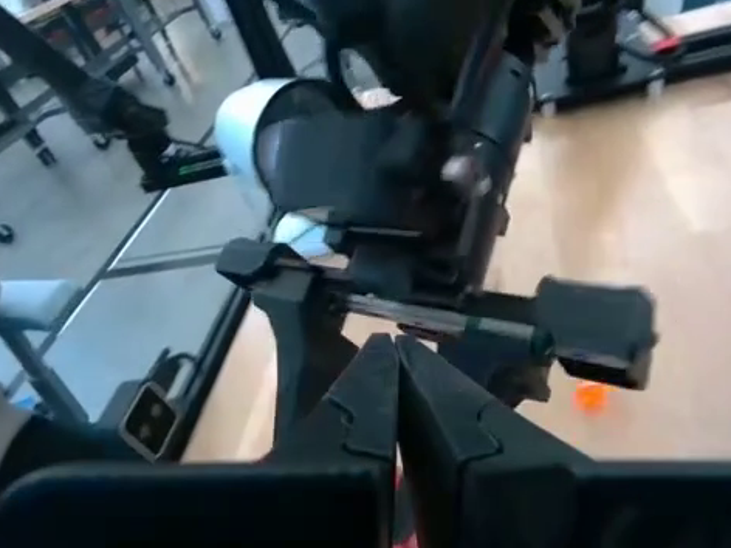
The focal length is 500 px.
Between the surface at x=635, y=197 and the surface at x=37, y=232, which is nearer the lens?
the surface at x=635, y=197
Is the gap between the camera and the surface at x=226, y=454 smaller than 20 centimetres? Write 1 for yes and 0 for no.
0
Can you see whether the surface at x=115, y=174 or the surface at x=614, y=250 is farther from the camera?
the surface at x=115, y=174
the surface at x=124, y=339 vs the surface at x=643, y=240, which is further away
the surface at x=124, y=339
